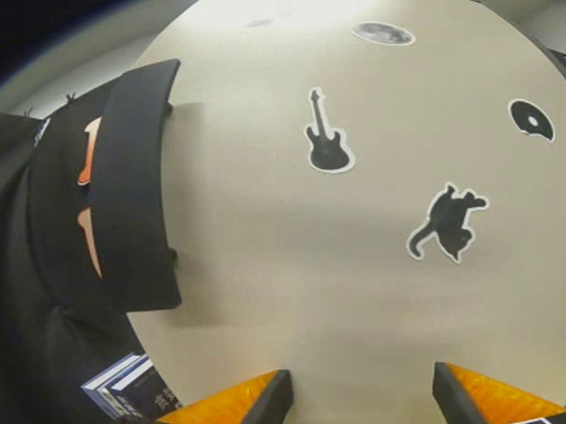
> So which is further, the point at (245, 420) or the point at (332, 357)?
The point at (332, 357).
> Is the point at (457, 396) less than 2 inches away from where the picture was taken?
No.
> Of the point at (265, 269) and the point at (462, 404), which has the smaller depth?
The point at (462, 404).
> Give the depth of the point at (219, 414) relative to the camera.
3.5 inches.
> Depth reading at the point at (496, 410)?
2.5 inches.
> How much distance lies between the point at (496, 410) and the point at (265, 269), point to point?
4.7 inches.
> dist the point at (462, 404) to the point at (457, 396)?
0.3 inches.
